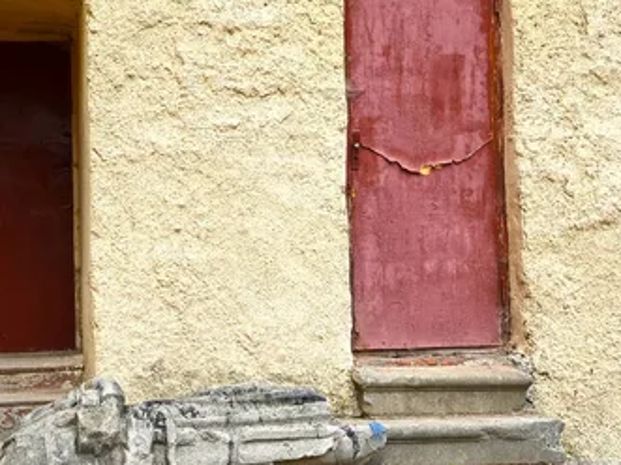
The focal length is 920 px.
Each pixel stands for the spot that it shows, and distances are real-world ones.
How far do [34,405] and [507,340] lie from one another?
2.10m

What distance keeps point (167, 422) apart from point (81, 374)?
965 mm

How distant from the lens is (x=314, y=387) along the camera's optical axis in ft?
12.4

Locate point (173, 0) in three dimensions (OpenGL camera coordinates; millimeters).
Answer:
(-572, 967, -3808)

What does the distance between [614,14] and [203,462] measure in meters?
2.64

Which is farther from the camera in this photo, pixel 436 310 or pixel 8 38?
pixel 8 38

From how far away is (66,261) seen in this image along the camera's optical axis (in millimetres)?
4960

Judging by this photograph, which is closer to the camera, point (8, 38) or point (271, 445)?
point (271, 445)

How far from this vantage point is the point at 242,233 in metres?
3.80

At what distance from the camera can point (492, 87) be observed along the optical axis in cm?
421

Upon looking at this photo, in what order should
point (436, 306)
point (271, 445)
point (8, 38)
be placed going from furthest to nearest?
point (8, 38), point (436, 306), point (271, 445)

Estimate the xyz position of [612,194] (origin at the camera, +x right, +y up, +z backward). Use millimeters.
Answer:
(1312, 168, -4110)

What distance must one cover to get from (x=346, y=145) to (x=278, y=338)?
0.88 meters

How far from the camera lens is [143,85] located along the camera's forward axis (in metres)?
3.77

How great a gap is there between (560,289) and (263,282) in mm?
1288

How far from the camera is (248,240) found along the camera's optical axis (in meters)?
3.80

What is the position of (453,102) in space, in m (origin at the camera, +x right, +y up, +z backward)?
(0.64, 0.58, -4.17)

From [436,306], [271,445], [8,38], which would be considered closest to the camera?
[271,445]

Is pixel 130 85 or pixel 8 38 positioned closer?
pixel 130 85

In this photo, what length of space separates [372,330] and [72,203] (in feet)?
6.36

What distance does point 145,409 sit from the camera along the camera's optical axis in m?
3.41

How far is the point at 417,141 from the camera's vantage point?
413 centimetres

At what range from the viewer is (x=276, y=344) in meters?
3.79
